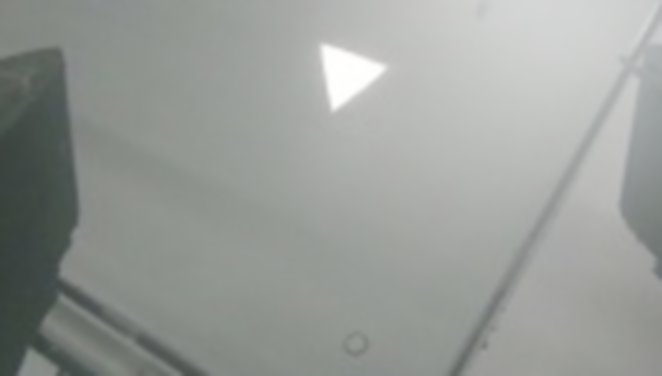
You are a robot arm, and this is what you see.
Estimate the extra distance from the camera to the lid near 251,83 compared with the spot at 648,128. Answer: Approximately 74 mm.
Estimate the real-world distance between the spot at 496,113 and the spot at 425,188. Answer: I'd say 19 mm.
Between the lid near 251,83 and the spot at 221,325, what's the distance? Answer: Looks like 52 mm.
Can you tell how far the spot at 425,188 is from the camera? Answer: Maybe 152 mm.
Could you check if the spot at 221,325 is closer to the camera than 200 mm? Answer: Yes
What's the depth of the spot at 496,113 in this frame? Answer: Close to 151 mm.
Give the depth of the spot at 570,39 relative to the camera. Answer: It's roughly 151 mm from the lens.
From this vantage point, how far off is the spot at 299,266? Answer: Somewhere near 155 mm.
